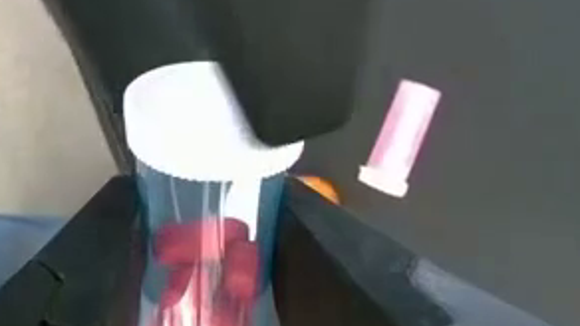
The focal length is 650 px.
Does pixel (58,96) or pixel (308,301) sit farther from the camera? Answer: Pixel (58,96)
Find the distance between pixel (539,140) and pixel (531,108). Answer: Around 17 mm
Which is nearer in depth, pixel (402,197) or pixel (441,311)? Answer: Pixel (441,311)
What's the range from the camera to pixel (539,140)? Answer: Around 378 mm
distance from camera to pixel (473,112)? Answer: Around 388 mm
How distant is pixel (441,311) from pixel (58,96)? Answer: Around 1562 mm
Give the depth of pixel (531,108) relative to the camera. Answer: Around 379 mm
